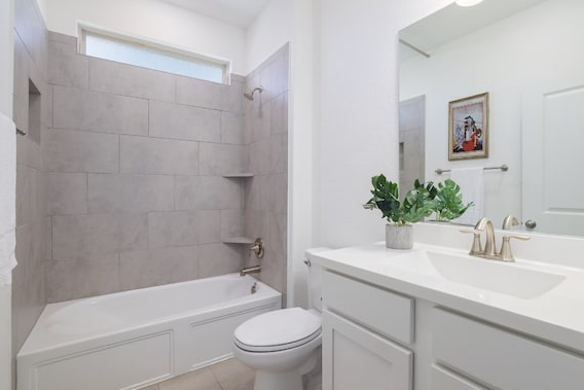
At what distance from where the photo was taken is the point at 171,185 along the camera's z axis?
7.91ft

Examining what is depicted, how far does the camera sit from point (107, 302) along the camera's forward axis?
211cm

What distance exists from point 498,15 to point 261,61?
1.83 meters

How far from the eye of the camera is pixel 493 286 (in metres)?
0.93

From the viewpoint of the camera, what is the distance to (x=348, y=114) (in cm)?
176

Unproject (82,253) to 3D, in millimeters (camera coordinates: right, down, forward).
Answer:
(-1558, 439, 2113)

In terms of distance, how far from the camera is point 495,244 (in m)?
1.02

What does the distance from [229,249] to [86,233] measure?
111 cm

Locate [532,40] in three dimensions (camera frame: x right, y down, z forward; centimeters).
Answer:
(90, -58, 99)

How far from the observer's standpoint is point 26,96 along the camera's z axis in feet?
5.04

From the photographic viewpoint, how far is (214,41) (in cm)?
259

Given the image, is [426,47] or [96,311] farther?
[96,311]

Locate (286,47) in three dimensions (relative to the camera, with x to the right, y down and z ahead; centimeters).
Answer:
(-4, -111, 210)

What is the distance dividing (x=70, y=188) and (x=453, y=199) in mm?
2505

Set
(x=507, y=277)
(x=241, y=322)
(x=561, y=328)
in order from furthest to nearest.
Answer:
(x=241, y=322) → (x=507, y=277) → (x=561, y=328)

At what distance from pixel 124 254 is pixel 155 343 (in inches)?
33.2

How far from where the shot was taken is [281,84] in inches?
84.9

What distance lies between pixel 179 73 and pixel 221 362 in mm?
2356

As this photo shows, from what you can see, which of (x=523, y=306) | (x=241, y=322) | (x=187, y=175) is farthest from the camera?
(x=187, y=175)

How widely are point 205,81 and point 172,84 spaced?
284mm

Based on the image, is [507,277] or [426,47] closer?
[507,277]

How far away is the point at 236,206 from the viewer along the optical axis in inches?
106

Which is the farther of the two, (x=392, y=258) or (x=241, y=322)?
(x=241, y=322)
